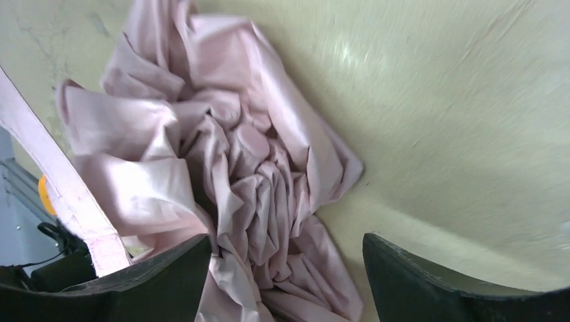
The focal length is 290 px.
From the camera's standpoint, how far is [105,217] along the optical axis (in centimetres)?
14.8

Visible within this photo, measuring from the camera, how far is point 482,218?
0.488 ft

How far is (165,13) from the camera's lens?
17.2 centimetres

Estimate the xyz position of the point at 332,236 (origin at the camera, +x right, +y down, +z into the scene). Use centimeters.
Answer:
(2.9, 4.9, 19.9)

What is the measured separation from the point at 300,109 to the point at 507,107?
0.316ft

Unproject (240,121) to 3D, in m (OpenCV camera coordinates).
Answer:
(-0.030, -0.027, 0.177)

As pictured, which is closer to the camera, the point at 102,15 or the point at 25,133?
the point at 25,133

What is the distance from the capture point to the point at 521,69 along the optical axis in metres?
0.127

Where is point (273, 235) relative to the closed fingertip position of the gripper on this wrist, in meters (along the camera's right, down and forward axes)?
(-0.008, 0.007, 0.030)

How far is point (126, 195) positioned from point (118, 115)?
0.166ft

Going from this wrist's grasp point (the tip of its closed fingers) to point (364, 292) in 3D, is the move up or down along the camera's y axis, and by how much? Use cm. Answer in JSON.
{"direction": "down", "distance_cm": 5.1}

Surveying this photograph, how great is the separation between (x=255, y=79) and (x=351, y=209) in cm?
10.1

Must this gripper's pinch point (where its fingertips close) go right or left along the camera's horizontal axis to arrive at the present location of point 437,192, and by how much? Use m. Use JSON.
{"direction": "right", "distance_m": 0.082}

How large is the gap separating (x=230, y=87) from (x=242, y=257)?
107mm

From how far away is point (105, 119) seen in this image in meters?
0.170

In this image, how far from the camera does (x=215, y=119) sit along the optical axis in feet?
0.551

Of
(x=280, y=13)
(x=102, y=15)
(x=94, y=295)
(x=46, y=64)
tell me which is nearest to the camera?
(x=94, y=295)

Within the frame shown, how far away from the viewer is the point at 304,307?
191mm

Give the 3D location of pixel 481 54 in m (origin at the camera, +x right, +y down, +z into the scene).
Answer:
(0.088, -0.051, 0.133)

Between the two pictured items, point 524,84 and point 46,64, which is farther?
point 46,64

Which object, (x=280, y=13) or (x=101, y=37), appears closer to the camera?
(x=280, y=13)

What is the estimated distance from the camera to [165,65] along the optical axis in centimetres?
18.9

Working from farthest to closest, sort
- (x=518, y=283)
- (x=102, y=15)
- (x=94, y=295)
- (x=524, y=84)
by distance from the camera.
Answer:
(x=102, y=15)
(x=518, y=283)
(x=524, y=84)
(x=94, y=295)

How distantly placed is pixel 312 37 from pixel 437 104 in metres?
0.080

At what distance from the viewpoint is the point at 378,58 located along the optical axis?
0.511 feet

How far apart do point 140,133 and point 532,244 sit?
215mm

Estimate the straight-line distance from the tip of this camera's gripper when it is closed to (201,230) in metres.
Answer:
0.045
